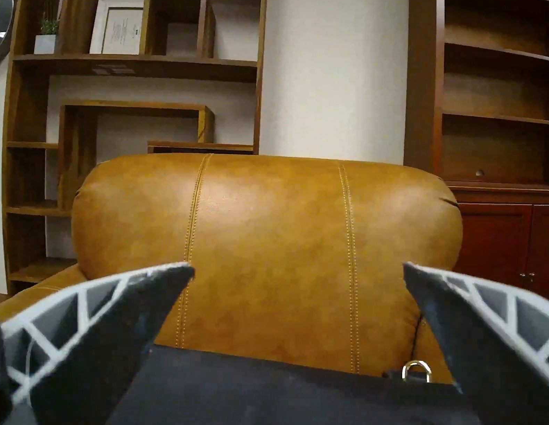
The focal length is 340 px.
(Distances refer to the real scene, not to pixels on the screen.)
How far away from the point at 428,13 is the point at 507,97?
0.71 metres

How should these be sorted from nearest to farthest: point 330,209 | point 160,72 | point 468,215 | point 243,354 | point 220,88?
point 243,354, point 330,209, point 468,215, point 160,72, point 220,88

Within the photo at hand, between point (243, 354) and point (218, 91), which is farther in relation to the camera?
point (218, 91)

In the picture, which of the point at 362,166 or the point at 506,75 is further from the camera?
the point at 506,75

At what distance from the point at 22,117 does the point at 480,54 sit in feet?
7.11

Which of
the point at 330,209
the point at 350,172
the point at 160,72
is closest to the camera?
the point at 330,209

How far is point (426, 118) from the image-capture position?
4.698ft

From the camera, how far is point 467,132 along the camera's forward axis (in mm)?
1667

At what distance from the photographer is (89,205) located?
654 millimetres

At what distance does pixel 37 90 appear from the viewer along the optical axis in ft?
4.88

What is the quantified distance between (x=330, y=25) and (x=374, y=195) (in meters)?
1.29

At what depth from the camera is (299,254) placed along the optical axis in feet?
1.93

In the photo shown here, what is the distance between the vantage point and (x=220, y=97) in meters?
1.63

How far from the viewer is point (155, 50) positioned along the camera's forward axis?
1421mm

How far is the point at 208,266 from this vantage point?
0.58m

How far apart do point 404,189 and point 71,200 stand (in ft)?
4.57

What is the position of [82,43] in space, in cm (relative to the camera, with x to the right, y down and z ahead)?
(-90.7, -77.5, 144.4)

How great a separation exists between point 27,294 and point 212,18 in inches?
54.10

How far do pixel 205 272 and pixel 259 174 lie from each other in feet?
0.70

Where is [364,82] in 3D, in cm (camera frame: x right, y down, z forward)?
(45.6, -65.8, 162.5)

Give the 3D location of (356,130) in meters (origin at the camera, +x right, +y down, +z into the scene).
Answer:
(0.416, -0.414, 1.663)

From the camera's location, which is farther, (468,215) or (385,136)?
(385,136)

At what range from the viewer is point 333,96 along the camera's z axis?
1.63m
